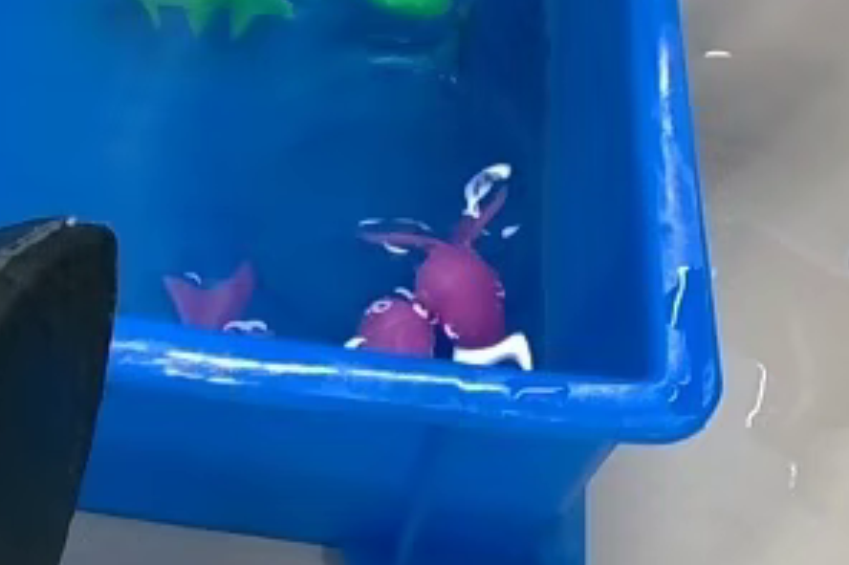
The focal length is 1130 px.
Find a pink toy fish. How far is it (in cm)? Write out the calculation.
Location: (207, 305)
Endpoints: (177, 305), (253, 291)
Size in pixels = sqrt((253 - 177)**2 + (305 - 291)**2) = 77 px
Physical size ~ 1.6 cm
Depth = focal length * physical size / size in pixels = 1130 * 1.6 / 77 = 23.5 cm
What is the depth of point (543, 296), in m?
0.25
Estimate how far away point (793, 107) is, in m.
0.33
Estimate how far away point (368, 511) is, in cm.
20.5
